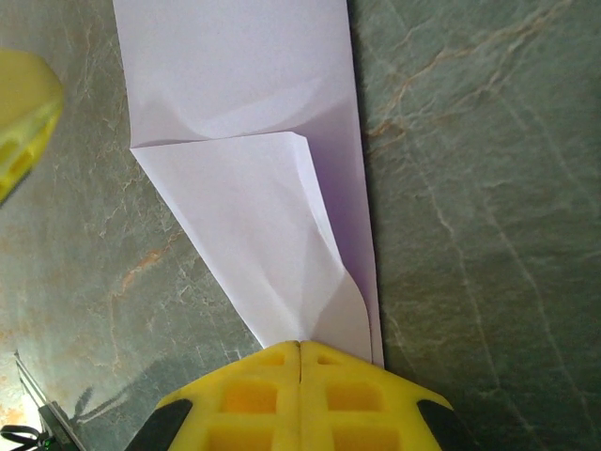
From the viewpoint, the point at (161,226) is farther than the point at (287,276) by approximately 1.8 in.
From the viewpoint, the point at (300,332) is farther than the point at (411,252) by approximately 0.9 in.
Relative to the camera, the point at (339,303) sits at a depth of 3.1 in.
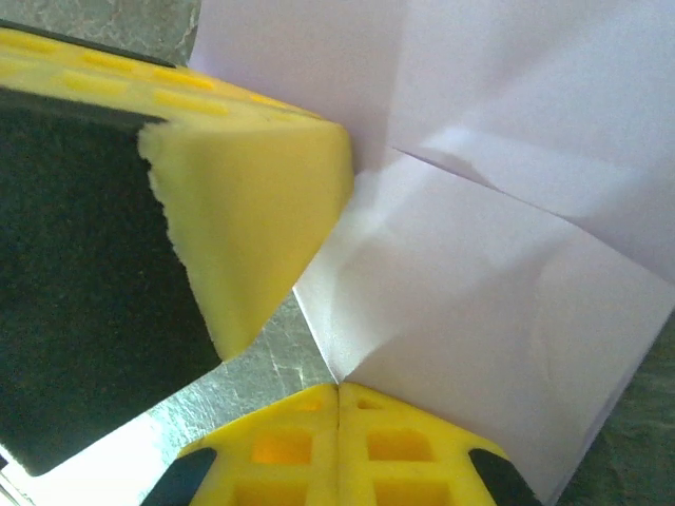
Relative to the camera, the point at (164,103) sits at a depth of 2.1 in.
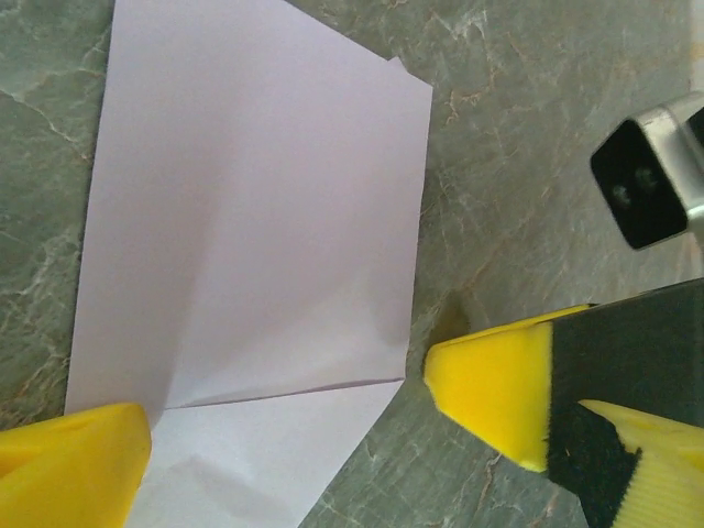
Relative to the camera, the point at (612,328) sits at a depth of 3.9 in.
